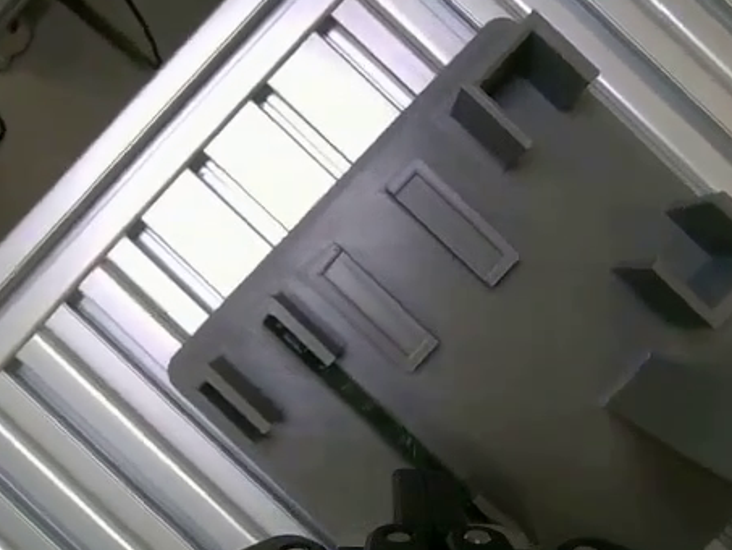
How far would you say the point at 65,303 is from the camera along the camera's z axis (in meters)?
0.276

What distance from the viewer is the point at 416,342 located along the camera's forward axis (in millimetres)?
253

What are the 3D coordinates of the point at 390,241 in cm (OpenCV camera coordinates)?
(1.0, -1.4, 26.2)

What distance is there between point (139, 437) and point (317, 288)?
0.333 feet

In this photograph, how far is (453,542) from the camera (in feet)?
0.347

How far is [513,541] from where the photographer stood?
0.106 metres

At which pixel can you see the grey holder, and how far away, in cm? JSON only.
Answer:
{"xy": [556, 384], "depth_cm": 26.0}

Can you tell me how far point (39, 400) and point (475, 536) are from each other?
9.17 inches

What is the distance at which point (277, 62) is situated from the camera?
0.275 m

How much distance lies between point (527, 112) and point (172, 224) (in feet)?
0.515

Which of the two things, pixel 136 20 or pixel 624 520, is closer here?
pixel 624 520

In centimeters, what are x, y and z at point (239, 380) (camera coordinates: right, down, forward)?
(-5.0, 4.2, 25.5)

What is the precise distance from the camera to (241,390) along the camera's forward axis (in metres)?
0.248

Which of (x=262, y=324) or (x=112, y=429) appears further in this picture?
(x=112, y=429)

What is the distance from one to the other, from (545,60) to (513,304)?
9.5cm

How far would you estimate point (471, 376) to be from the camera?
0.261m

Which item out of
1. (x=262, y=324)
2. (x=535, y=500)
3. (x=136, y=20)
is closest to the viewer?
(x=262, y=324)

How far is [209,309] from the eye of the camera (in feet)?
0.902
